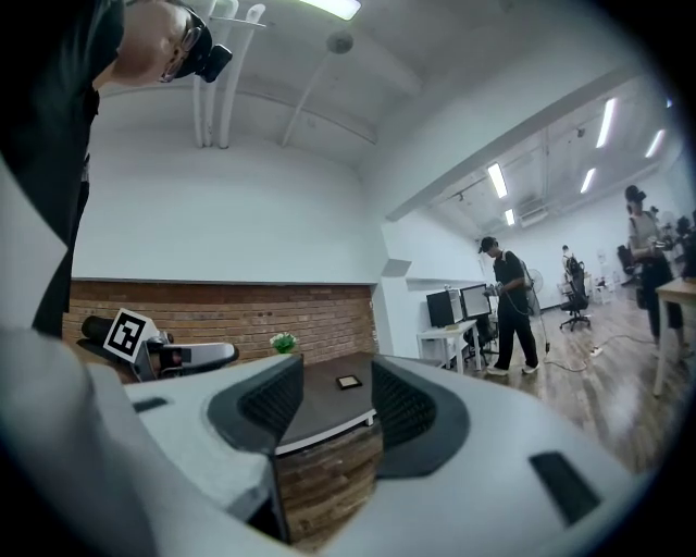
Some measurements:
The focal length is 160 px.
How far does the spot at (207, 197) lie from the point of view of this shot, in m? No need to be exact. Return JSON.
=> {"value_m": 1.0}
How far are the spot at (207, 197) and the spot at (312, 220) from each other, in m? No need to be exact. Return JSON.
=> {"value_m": 0.9}
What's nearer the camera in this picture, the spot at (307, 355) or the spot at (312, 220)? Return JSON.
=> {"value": "spot at (307, 355)"}
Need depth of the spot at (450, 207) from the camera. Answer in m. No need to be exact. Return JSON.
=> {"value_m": 3.2}
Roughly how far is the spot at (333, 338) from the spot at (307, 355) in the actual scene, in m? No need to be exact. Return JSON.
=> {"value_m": 0.3}
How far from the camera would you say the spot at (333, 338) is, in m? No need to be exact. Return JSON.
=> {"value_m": 1.4}
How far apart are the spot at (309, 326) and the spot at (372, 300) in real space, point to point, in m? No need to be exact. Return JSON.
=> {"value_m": 0.8}
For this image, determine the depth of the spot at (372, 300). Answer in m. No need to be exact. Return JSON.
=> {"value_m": 1.8}
